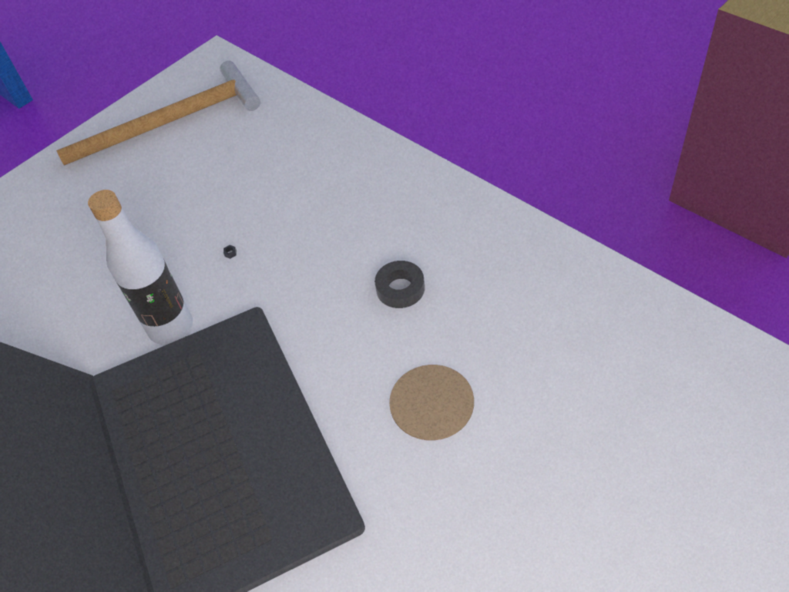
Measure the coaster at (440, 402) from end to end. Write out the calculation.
Real span ≈ 9.7 cm
Opposite edges: (389, 402), (473, 402)
Span in the image = 473 − 389 = 84 px
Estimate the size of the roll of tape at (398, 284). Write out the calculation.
Real span ≈ 6.2 cm
Opposite edges: (375, 284), (424, 284)
Span in the image = 424 − 375 = 49 px
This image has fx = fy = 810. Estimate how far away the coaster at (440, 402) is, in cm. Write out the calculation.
Depth = focal length × real span ÷ span in the image = 810 × 9.7 ÷ 84 = 93.5 cm
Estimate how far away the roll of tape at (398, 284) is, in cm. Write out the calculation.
Depth = focal length × real span ÷ span in the image = 810 × 6.2 ÷ 49 = 102.5 cm
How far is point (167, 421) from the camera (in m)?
0.935
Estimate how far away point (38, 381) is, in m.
0.888
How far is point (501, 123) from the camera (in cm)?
244.9
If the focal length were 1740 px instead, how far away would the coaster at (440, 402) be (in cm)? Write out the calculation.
Depth = focal length × real span ÷ span in the image = 1740 × 9.7 ÷ 84 = 200.9 cm
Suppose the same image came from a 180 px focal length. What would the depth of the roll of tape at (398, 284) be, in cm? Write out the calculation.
Depth = focal length × real span ÷ span in the image = 180 × 6.2 ÷ 49 = 22.8 cm
